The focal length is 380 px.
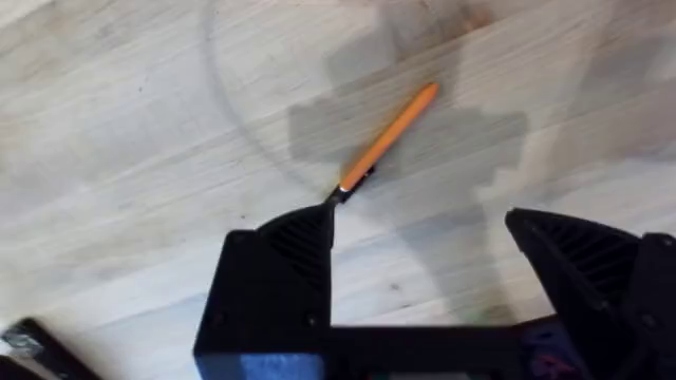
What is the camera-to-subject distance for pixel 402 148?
313 mm

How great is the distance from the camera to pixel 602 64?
28.3cm

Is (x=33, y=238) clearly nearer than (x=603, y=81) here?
No

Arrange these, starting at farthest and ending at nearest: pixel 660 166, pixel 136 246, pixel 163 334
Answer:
pixel 163 334
pixel 136 246
pixel 660 166

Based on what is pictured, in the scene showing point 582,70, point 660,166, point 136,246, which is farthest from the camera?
point 136,246

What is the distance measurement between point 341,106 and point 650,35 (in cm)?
22.5

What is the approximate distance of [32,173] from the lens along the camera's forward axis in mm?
342

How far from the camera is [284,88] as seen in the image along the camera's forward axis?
299mm

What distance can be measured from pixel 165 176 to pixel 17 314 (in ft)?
0.809

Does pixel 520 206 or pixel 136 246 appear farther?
pixel 136 246

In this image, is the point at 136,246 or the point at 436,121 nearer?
the point at 436,121

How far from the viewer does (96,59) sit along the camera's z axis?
0.977 ft

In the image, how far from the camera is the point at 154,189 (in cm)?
34.0

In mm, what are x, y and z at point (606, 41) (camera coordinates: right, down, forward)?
(195, -109, 277)

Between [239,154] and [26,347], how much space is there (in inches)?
13.22

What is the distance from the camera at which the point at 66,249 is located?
37.0cm

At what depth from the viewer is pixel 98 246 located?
366 mm

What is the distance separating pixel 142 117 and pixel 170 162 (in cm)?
4.1

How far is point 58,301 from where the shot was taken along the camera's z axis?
397 mm

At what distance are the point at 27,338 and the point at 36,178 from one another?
19.0 cm

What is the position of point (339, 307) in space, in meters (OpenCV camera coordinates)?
(0.004, 0.112, 0.381)

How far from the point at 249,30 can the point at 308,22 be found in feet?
0.145

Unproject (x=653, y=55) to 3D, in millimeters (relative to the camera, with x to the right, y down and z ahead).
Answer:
(231, -101, 280)
